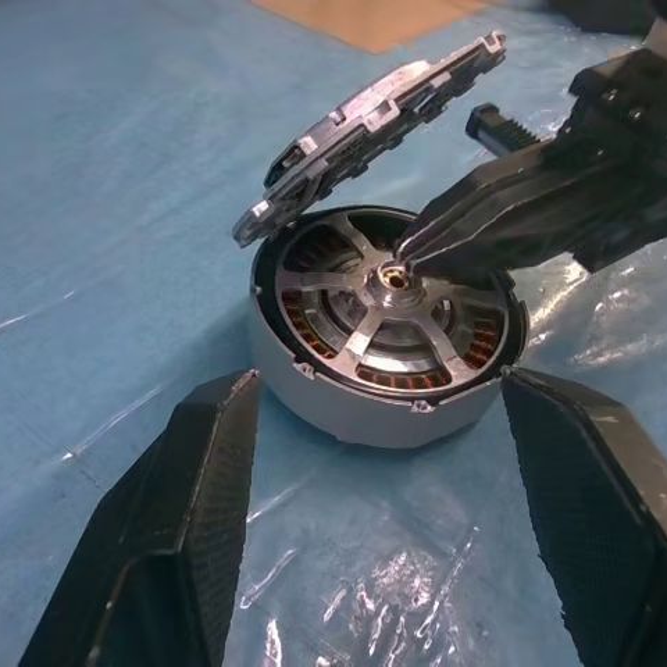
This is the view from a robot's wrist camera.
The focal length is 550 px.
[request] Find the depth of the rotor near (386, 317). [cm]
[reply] Approx. 17.0 centimeters
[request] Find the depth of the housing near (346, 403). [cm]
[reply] Approx. 15.8 centimeters
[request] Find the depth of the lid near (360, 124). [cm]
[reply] Approx. 13.2 centimeters
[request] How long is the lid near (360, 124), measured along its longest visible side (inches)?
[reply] Approx. 3.3 inches
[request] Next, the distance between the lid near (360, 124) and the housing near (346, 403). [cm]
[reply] Approx. 7.6 centimeters
